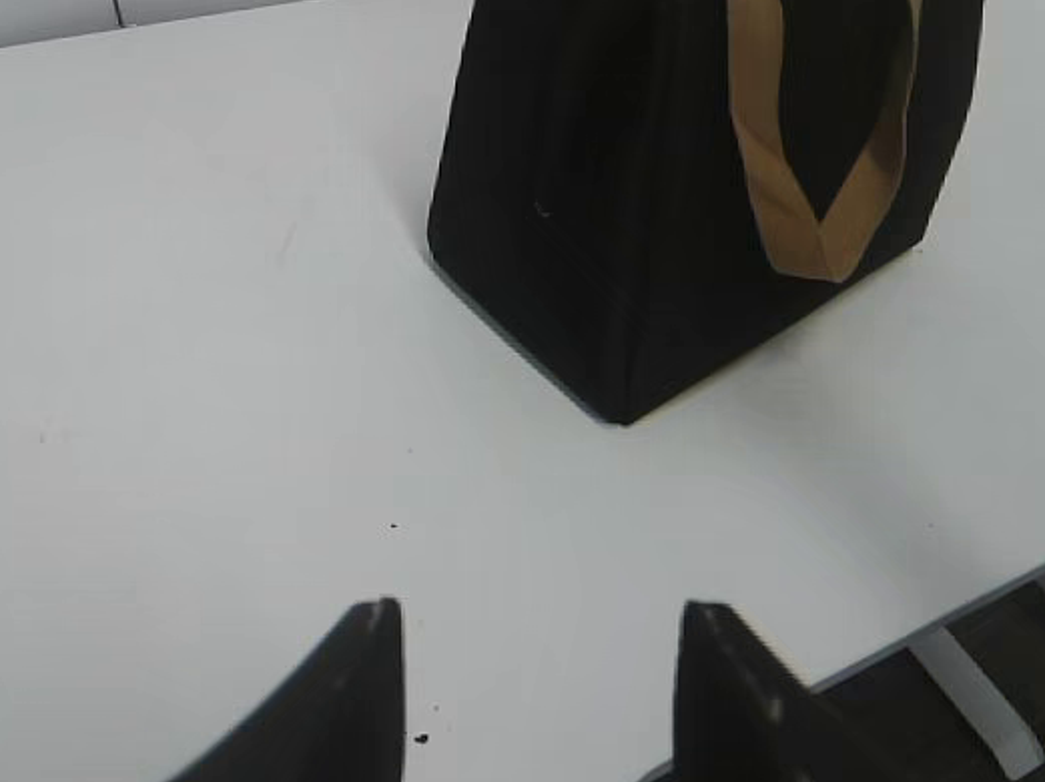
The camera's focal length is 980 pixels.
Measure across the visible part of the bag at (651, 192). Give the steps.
Real size ≈ 26.5 cm
Edge pixels: (436, 192), (937, 192)
Size in pixels = 937 - 436 = 501 px
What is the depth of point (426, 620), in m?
0.376
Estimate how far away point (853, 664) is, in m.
0.384
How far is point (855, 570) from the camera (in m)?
0.412
